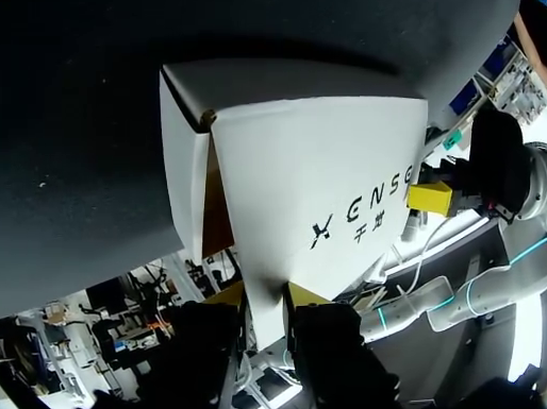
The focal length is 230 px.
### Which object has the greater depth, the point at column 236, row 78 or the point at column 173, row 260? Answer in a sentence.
Comparing the point at column 173, row 260 and the point at column 236, row 78, the more distant object is the point at column 173, row 260.

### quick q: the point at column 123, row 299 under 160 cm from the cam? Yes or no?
yes

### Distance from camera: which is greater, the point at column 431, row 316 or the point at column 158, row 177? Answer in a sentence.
Of the point at column 431, row 316 and the point at column 158, row 177, the more distant from the viewpoint is the point at column 431, row 316.

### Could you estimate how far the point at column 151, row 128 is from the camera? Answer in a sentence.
The point at column 151, row 128 lies at roughly 8.7 cm from the camera.

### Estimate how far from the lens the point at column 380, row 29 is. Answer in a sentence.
The distance between the lens and the point at column 380, row 29 is 9.9 cm.

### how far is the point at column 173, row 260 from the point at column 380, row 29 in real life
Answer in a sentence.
A string stretched from the point at column 380, row 29 to the point at column 173, row 260 would measure 109.5 cm.

